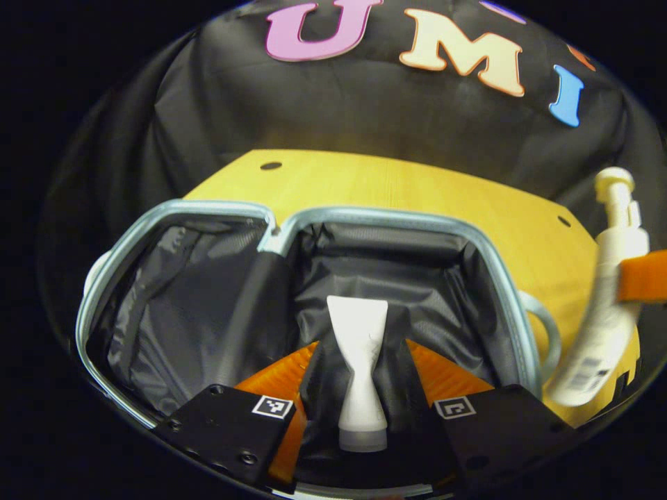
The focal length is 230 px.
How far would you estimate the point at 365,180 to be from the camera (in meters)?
0.47

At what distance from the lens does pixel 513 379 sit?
4.10 inches

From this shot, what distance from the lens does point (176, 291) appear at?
203 mm

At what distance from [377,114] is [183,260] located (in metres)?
0.58

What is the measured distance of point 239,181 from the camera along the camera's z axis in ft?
1.50

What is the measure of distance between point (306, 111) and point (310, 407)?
67.7 cm

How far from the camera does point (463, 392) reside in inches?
2.48

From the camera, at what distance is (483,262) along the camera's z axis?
0.650 feet

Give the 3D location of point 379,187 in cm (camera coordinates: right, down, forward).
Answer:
(9.4, -15.0, 44.5)

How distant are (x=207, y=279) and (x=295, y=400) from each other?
0.19 metres

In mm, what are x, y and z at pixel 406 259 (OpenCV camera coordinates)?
(85, 12, 248)

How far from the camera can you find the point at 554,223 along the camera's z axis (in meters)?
0.40

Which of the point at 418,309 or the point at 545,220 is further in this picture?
the point at 545,220

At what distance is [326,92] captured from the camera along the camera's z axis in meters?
0.45

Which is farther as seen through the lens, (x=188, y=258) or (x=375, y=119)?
(x=375, y=119)

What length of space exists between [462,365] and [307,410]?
0.17 metres

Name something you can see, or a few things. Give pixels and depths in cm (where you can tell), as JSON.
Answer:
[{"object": "white tube", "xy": [358, 361]}, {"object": "open suitcase", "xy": [408, 221], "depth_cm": 23.1}]
